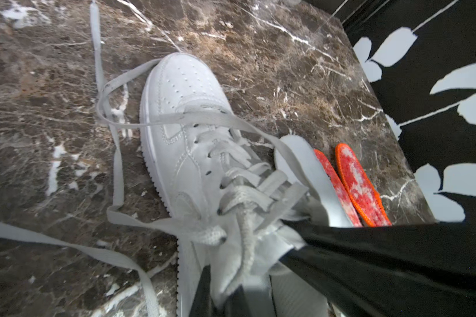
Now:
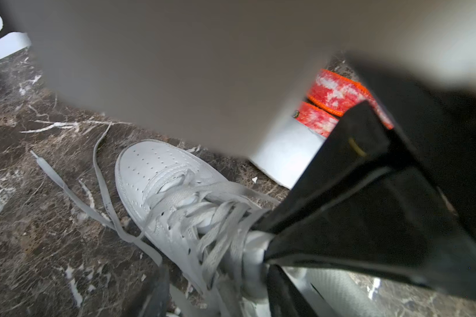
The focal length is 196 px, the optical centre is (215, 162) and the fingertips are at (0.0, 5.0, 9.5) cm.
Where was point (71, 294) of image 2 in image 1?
[47, 175]
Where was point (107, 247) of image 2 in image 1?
[114, 158]
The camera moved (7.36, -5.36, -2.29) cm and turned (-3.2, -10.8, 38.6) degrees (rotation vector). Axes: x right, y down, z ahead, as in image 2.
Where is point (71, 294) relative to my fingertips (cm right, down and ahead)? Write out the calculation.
Same point in image 1: (47, 175)
Lens distortion: small
With the camera's turn undone = (47, 175) rotated by (3.2, 10.8, -38.6) degrees = (136, 242)
Parallax in x = 136 - 71 = 65 px
Pixels from centre = 136 - 215 = -79 px
Depth = (focal length · move right - pixels from centre · move ahead) / parallax = (196 · 7.36 - (-79) · (-2.29)) / 65 = (1442.56 - 180.91) / 65 = 1261.65 / 65 = 19.4 cm
Right of the camera ≈ -14.2 cm
Down from the camera ≈ 12.3 cm
From the fingertips = (right, down, depth) - fingertips = (-14.2, 12.3, 19.4) - (0.0, 5.0, 9.5) = (-14.2, 7.3, 9.9) cm
Between the fingers? no
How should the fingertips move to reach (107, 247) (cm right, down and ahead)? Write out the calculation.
Same point in image 1: (114, 158)
Lens distortion: small
With the camera's turn undone = (114, 158) rotated by (3.2, 10.8, -38.6) degrees = (169, 196)
Parallax in x = 169 - 107 = 62 px
Pixels from centre = 169 - 215 = -46 px
Depth = (focal length · move right - pixels from centre · move ahead) / parallax = (196 · 7.36 - (-46) · (-2.29)) / 62 = (1442.56 - 105.34) / 62 = 1337.22 / 62 = 21.6 cm
Right of the camera ≈ -11.9 cm
Down from the camera ≈ 8.7 cm
From the fingertips = (right, down, depth) - fingertips = (-11.9, 8.7, 21.6) - (0.0, 5.0, 9.5) = (-11.9, 3.7, 12.1) cm
Between the fingers? no
